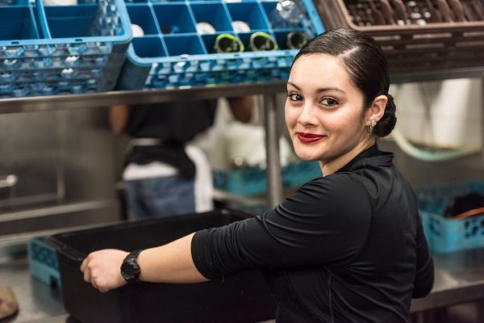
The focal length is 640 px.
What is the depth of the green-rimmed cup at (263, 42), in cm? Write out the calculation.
Edge pixels: (249, 44), (277, 44)
Actual size ≈ 7.8 cm
Size in pixels = 277 − 249 = 28 px
Distance from the camera = focal length × actual size ÷ size in pixels = 640 × 7.8 ÷ 28 = 178.3 cm
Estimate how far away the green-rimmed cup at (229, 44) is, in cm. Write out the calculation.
Edge pixels: (214, 47), (244, 45)
Actual size ≈ 8.1 cm
Size in pixels = √((244 − 214)² + (47 − 45)²) = 30 px
Distance from the camera = focal length × actual size ÷ size in pixels = 640 × 8.1 ÷ 30 = 172.8 cm
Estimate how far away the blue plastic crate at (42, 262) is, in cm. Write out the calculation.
Edge pixels: (42, 236), (48, 285)
Actual size ≈ 15.0 cm
Size in pixels = √((48 − 42)² + (285 − 236)²) = 49 px
Distance from the camera = focal length × actual size ÷ size in pixels = 640 × 15.0 ÷ 49 = 195.9 cm
